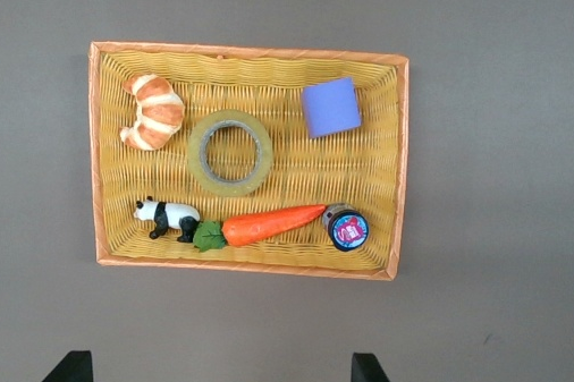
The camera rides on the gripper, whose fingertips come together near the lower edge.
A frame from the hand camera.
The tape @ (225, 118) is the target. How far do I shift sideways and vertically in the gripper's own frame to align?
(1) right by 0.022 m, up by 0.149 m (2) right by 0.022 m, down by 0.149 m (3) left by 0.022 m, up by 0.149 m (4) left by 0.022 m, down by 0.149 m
3
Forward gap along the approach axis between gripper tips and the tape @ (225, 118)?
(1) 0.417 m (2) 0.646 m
1
